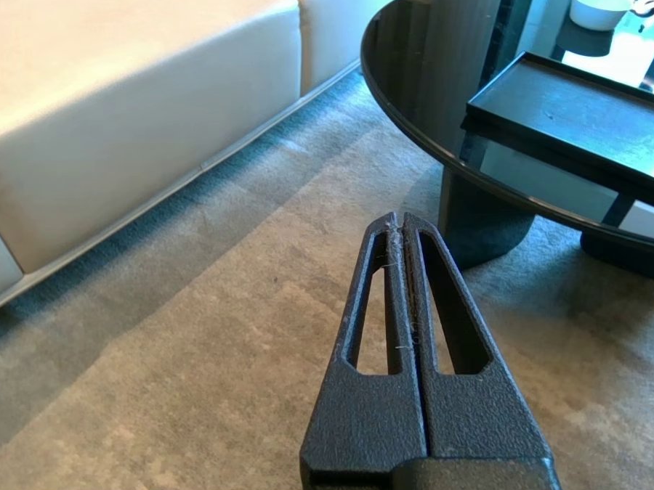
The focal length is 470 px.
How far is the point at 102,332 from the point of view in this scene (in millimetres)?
958

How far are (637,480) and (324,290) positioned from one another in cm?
66.4

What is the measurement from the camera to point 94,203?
897 mm

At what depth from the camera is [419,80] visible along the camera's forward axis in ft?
2.58

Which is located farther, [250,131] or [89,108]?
[250,131]

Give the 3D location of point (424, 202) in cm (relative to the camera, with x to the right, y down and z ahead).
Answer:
(25.6, -10.8, 122.8)

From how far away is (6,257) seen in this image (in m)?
0.82

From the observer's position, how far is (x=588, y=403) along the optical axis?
0.84 m

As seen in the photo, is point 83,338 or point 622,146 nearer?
point 622,146

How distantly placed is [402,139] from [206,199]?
1.983 feet

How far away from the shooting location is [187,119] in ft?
3.25

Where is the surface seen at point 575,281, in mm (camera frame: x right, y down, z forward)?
(565, 83, 1039)

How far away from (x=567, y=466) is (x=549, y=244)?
1.740 ft

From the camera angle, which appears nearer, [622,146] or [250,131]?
[622,146]

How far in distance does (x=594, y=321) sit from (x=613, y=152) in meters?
0.46

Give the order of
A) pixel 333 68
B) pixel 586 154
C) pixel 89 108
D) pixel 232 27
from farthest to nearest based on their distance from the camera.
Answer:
pixel 333 68 → pixel 232 27 → pixel 89 108 → pixel 586 154

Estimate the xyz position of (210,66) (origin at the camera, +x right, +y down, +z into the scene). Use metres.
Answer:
(-0.230, -0.355, 0.974)

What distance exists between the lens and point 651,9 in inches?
41.48

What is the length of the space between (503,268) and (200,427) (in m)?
0.72

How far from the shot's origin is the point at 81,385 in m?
0.88

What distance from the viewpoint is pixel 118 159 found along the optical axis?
0.89m

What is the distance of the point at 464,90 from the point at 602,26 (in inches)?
17.41

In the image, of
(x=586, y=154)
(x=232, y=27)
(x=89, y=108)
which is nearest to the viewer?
(x=586, y=154)
